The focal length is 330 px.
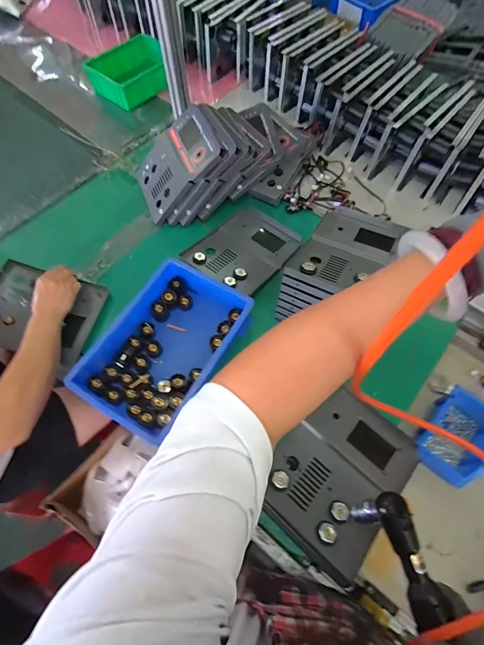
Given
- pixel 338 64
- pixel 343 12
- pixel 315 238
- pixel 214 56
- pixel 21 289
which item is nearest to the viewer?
pixel 315 238

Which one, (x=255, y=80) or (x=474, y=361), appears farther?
(x=255, y=80)

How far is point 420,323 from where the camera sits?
0.639m

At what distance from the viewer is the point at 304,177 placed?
0.855 meters

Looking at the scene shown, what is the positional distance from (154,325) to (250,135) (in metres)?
0.490

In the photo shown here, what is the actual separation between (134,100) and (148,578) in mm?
1208

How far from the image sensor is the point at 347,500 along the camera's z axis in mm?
502

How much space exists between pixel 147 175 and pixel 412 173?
0.668 meters

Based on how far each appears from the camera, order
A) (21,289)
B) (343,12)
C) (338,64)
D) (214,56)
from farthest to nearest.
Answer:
(343,12) > (214,56) > (338,64) > (21,289)

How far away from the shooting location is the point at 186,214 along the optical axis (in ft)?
2.557

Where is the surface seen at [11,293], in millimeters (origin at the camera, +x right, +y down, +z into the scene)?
(-494, -62, 712)

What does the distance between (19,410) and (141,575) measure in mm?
485

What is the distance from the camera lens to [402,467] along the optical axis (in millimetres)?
532

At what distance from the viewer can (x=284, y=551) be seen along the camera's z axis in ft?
1.705

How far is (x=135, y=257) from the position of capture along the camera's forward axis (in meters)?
0.768

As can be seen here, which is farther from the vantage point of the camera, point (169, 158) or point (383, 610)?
point (169, 158)

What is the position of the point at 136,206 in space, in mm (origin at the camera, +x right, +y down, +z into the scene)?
(-275, -302, 867)

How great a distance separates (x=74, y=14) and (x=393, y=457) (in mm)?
2049

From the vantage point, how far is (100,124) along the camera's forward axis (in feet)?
3.465

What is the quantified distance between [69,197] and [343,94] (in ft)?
2.348

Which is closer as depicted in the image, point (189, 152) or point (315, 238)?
point (315, 238)

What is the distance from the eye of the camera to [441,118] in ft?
2.465

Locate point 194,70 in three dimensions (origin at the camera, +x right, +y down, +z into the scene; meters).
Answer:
(-0.160, -0.843, 1.114)
